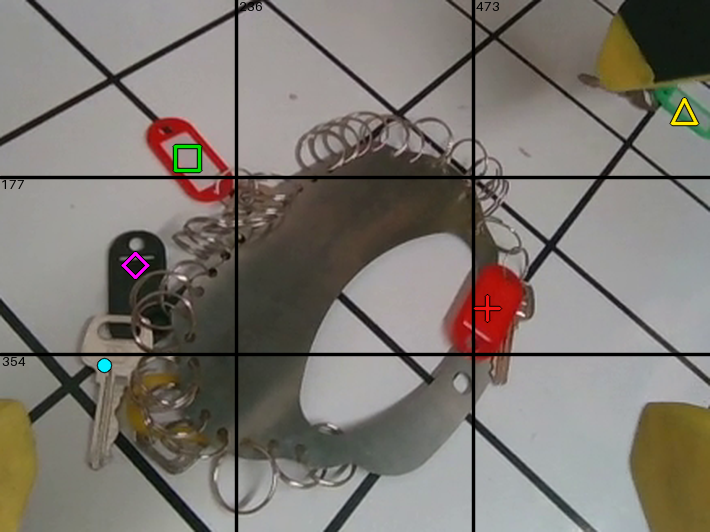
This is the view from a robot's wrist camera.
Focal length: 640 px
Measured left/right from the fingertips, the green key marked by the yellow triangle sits 21.9 cm to the right.
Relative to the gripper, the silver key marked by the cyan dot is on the left.
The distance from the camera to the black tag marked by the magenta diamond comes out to 25.0 cm.
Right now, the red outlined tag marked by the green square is 20.7 cm from the gripper tips.
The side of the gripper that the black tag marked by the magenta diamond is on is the left.
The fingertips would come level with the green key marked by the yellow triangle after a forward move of 30.8 cm.
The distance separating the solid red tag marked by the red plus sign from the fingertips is 19.7 cm.
